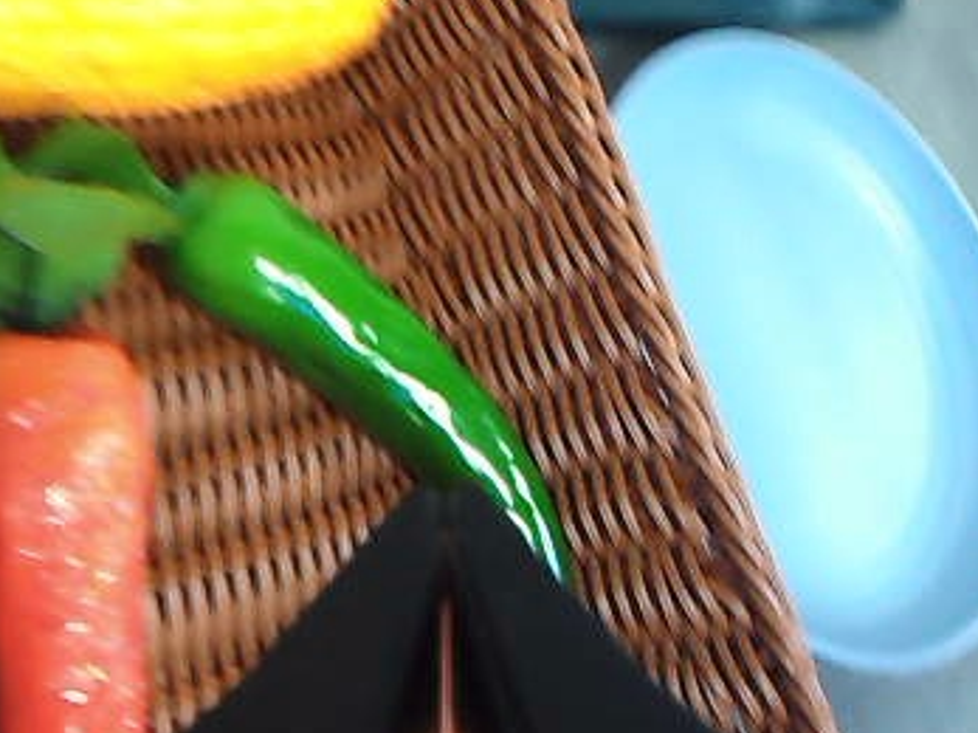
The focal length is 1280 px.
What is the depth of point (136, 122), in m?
0.304
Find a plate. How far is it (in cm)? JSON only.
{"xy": [830, 263], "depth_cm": 45.5}
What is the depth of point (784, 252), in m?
0.442
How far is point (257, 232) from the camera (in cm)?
27.7
